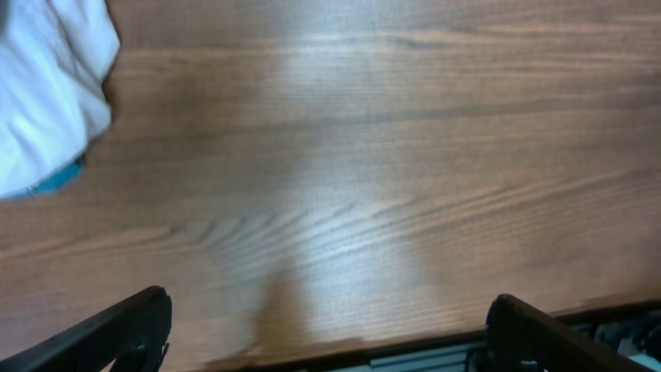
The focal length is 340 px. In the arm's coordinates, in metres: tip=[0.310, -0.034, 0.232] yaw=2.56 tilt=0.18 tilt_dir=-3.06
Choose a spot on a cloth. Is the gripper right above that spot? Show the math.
Cloth: at (58, 35)
Where the gripper would land: (295, 138)
Gap right in the picture ~ -0.161 m
Gap up in the picture ~ 0.083 m
Picture right, in the arm's axes = (cos(yaw), sin(yaw)) = (cos(2.56), sin(2.56)) = (-0.836, 0.549)
Picture up, in the arm's axes = (-sin(yaw), cos(yaw)) = (-0.549, -0.836)
Move = gap right * picture right + gap up * picture up = -0.161 * (-0.836, 0.549) + 0.083 * (-0.549, -0.836) = (0.089, -0.158) m
Goal = tip + move = (0.310, -0.034) + (0.089, -0.158) = (0.399, -0.192) m
Length of the move = sqrt(0.089**2 + (-0.158)**2) = 0.181 m
Lined up (within 0.02 m)? 0.181 >= 0.02, so no
